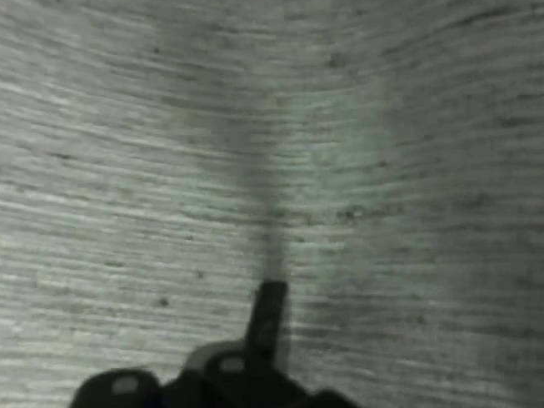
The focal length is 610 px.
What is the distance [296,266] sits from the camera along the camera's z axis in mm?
160

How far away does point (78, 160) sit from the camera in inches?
6.42

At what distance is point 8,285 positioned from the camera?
0.159 m

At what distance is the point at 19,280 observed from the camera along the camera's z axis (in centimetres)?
16.0

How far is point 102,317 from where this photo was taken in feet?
0.535

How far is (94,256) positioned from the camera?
6.41 inches

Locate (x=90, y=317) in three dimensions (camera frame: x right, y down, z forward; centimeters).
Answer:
(-4.6, 2.9, 16.2)

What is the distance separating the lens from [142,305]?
16.4 centimetres

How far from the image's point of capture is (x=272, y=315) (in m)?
0.135

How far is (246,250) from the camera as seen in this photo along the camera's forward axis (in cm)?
16.5
